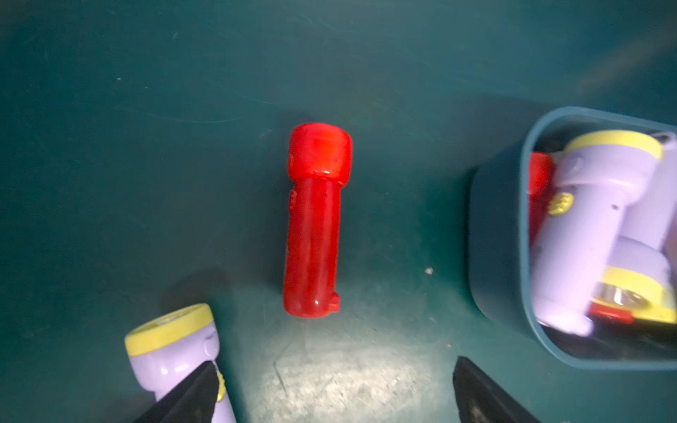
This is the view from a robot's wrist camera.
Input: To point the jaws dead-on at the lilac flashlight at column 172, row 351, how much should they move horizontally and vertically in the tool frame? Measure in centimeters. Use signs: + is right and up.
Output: -9.0, -3.2
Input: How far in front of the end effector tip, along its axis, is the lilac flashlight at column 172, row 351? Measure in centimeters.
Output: 2.4
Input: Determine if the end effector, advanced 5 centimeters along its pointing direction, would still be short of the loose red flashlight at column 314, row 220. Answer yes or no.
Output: Yes.
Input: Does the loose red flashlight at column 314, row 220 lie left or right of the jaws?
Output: left
